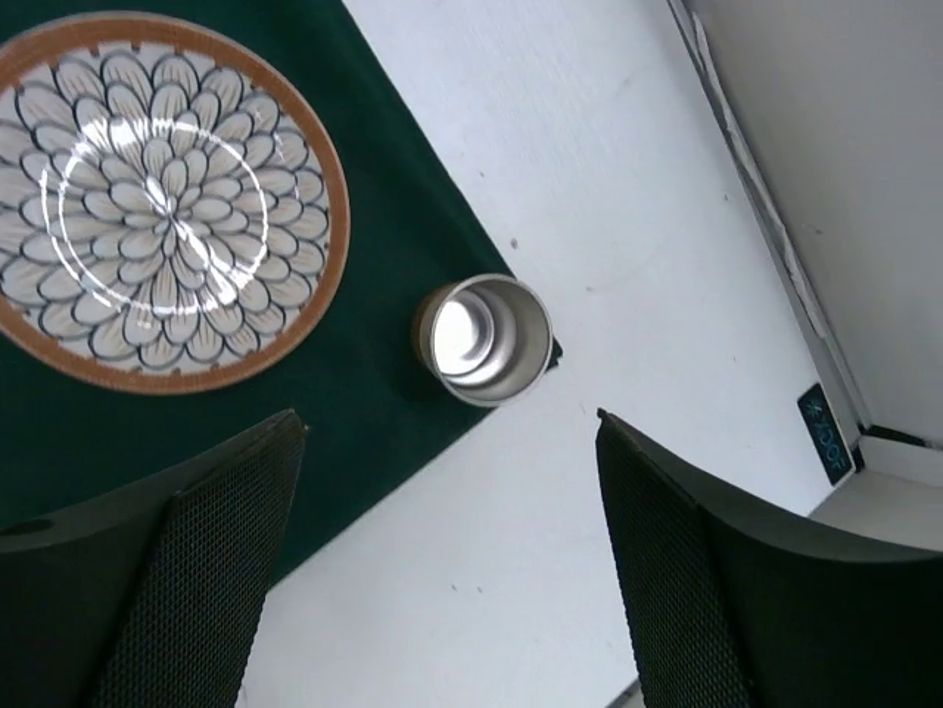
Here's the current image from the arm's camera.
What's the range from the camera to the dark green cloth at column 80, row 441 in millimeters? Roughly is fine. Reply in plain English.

342 millimeters from the camera.

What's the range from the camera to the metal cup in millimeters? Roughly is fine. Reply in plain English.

428 millimeters from the camera.

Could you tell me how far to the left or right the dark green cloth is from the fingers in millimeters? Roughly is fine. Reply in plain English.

Around 229 millimeters to the left.

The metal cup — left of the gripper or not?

No.

